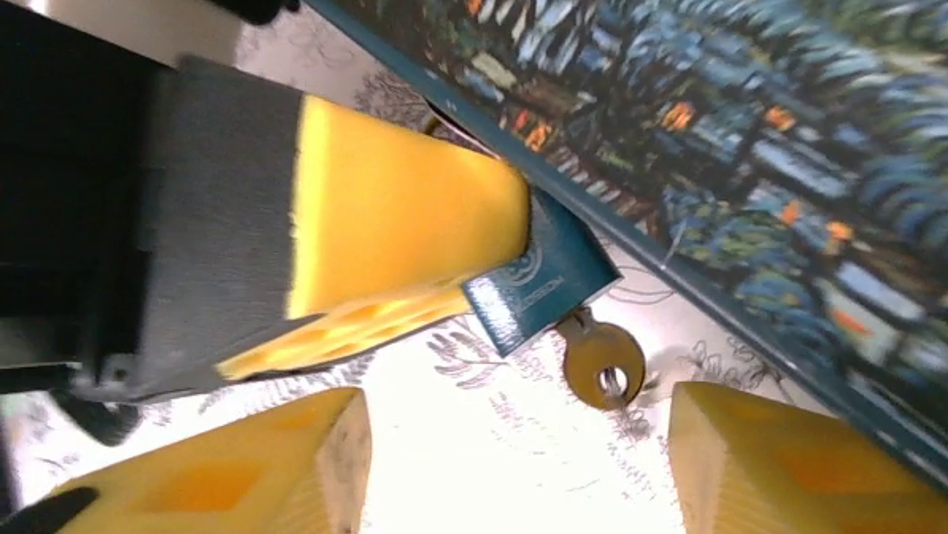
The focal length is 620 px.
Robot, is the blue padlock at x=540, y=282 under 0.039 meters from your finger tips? Yep.
